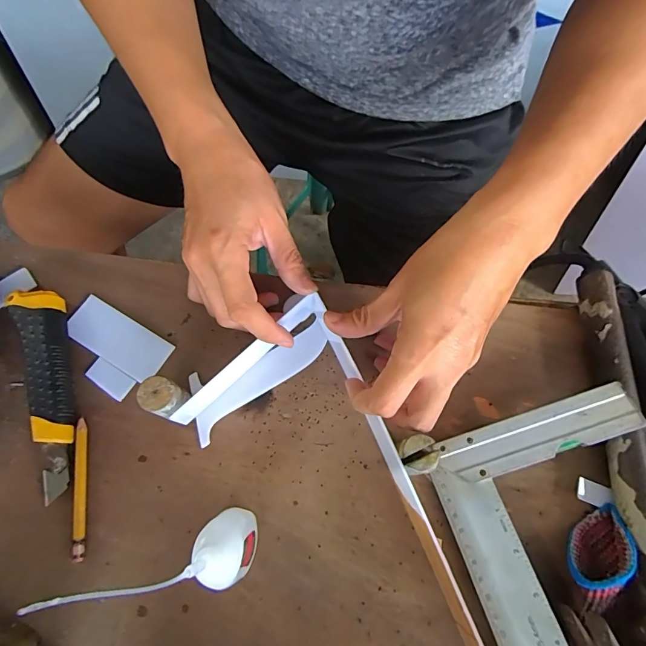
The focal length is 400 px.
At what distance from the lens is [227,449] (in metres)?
0.311

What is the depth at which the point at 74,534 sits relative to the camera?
283mm

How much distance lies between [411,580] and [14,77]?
1600mm

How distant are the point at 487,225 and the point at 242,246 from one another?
157 millimetres

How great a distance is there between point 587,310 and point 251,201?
0.282m

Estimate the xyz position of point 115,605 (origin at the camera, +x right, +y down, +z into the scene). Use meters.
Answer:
(-0.140, 0.190, 0.272)

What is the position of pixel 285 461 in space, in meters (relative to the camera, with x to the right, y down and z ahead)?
(-0.028, 0.106, 0.309)

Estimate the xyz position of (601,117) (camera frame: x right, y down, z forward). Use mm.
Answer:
(167, -124, 243)

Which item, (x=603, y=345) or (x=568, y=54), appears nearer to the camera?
(x=568, y=54)

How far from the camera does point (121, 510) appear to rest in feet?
0.969

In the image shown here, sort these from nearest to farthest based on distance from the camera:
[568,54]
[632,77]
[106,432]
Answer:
[632,77] < [568,54] < [106,432]

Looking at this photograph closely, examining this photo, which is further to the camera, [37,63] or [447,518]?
[37,63]

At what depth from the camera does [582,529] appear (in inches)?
11.33

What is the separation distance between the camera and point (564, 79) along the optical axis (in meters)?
0.260

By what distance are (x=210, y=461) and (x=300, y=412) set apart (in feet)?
0.254

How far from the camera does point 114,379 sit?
0.329 metres

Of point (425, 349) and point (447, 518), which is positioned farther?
point (447, 518)

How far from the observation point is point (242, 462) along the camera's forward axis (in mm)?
307

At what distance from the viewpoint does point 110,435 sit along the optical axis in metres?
0.313

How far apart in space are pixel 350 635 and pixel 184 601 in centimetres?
11.4

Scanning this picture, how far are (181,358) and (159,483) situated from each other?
0.315 ft

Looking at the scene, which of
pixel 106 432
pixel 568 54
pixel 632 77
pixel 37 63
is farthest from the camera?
pixel 37 63

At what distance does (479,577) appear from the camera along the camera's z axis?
270mm
